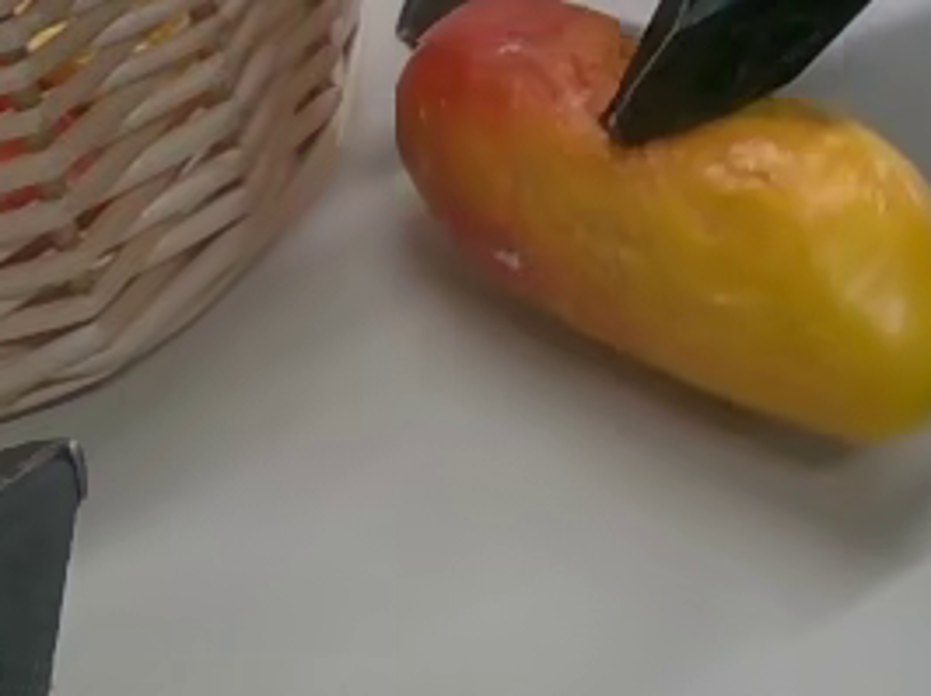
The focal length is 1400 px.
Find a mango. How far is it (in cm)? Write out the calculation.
Location: (764, 257)
Edge pixels: (628, 356), (728, 121)
Apparent size = √((728 - 628)² + (356 - 121)²) = 255 px
Real size ≈ 4.2 cm
Distance = focal length × real size / apparent size = 1400 × 4.2 / 255 = 23.1 cm
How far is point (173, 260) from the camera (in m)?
0.242
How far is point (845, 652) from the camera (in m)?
0.214
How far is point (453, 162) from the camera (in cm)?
25.2
